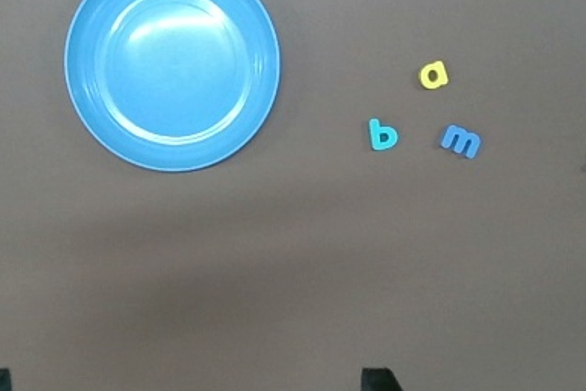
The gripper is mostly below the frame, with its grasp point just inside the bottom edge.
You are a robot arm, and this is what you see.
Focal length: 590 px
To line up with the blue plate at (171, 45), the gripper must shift left.
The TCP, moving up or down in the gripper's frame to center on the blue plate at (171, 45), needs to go 13.4 cm up.
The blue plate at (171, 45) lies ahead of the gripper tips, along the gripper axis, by 41.0 cm.
